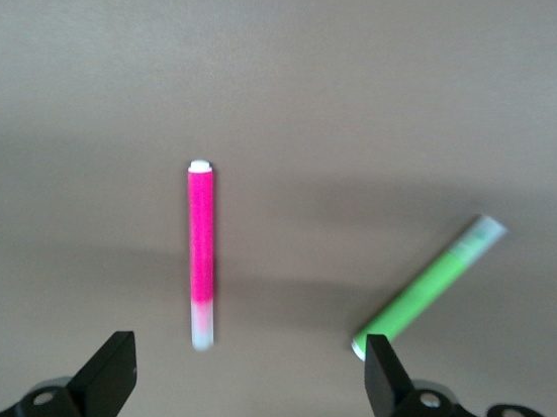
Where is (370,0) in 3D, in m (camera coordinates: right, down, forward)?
(0.055, -0.125, 0.230)

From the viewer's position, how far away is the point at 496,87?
240mm

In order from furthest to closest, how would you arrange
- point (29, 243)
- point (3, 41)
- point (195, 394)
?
point (195, 394), point (29, 243), point (3, 41)

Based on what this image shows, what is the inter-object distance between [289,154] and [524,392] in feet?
0.823

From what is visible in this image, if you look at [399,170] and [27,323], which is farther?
[27,323]

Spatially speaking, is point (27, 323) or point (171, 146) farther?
point (27, 323)

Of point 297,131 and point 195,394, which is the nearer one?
point 297,131

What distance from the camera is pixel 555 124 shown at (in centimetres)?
24.5

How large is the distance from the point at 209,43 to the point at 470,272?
0.231 m

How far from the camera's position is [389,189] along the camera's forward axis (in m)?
0.258

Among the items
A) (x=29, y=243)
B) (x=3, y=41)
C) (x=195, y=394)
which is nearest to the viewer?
(x=3, y=41)

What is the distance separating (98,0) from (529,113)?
0.908 ft

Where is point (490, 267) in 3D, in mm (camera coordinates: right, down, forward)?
(147, 41, 269)

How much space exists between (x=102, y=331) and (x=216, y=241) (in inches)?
4.47

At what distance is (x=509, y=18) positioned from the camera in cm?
23.0

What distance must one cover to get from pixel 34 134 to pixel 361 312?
254 millimetres

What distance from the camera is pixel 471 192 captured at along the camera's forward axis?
0.257 meters

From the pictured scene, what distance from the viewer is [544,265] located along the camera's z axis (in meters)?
0.268

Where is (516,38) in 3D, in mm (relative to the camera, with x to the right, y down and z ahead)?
(144, -103, 233)

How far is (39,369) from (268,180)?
0.756 feet

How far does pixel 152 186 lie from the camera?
26.3 cm

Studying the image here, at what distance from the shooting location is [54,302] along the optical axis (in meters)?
0.286

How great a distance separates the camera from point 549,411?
296 millimetres
